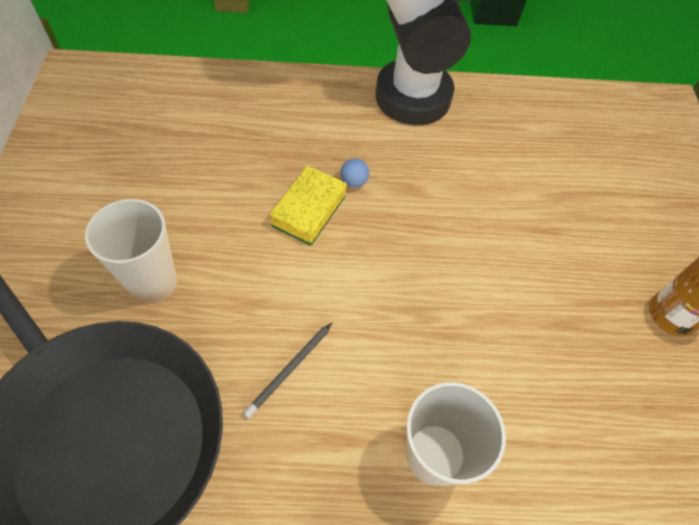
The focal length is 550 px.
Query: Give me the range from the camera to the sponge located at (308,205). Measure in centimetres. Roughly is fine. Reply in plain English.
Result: Around 70 cm.
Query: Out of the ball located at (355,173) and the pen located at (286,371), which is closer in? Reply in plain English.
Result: I'd say the pen.
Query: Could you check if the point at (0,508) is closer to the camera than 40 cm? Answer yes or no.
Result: No
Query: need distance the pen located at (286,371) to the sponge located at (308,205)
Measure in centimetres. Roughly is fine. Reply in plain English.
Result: Looks like 22 cm.
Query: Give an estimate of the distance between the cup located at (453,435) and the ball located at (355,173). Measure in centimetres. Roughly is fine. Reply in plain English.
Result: Close to 35 cm.
